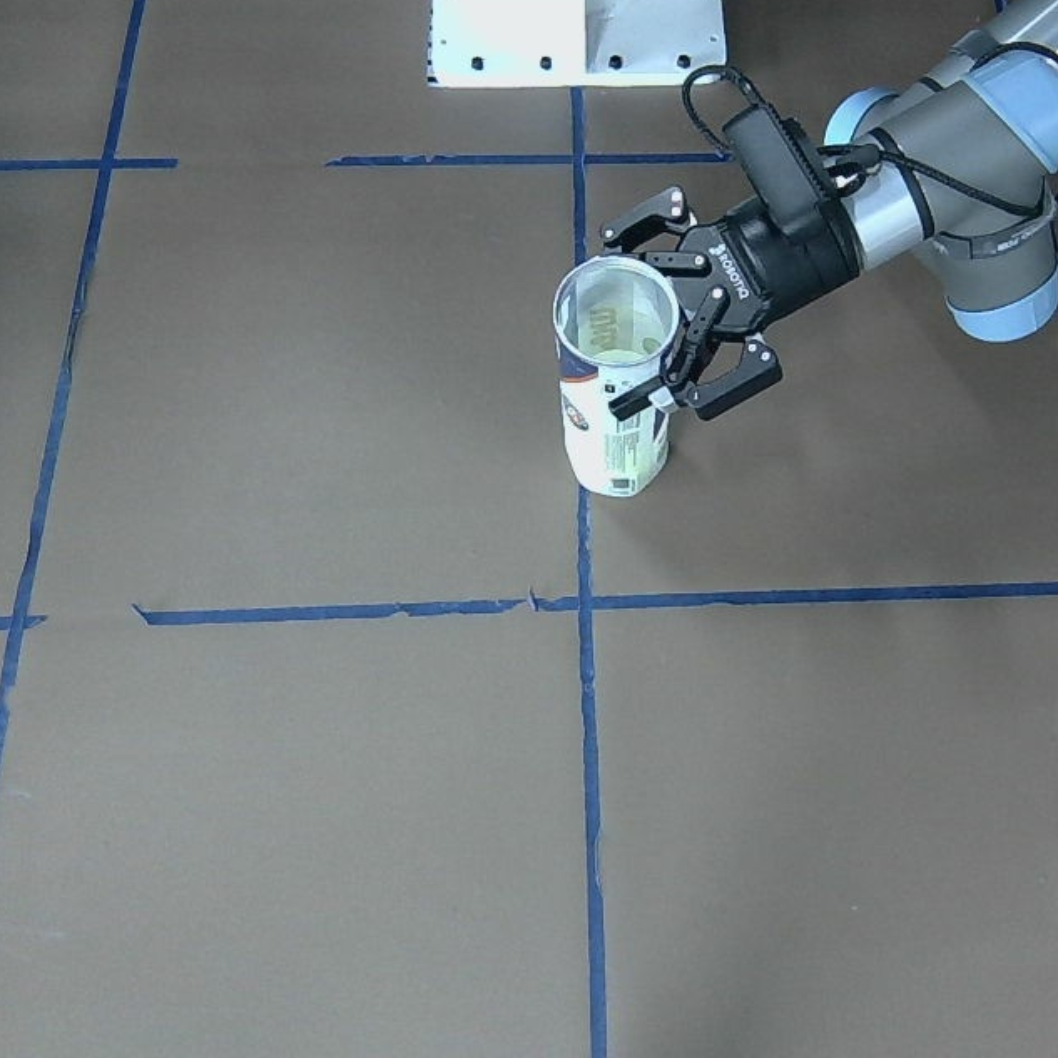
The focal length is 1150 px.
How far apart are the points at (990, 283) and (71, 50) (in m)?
0.820
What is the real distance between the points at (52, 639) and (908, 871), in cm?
61.1
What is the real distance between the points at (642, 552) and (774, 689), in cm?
13.7
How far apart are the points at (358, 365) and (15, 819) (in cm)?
39.2
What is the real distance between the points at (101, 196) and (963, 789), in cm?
82.4
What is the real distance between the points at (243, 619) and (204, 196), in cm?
37.4
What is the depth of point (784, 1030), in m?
0.726
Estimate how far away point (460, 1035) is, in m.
0.720
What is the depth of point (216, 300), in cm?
92.2
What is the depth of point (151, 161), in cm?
97.2
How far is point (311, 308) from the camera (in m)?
0.925
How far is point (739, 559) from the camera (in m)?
0.852
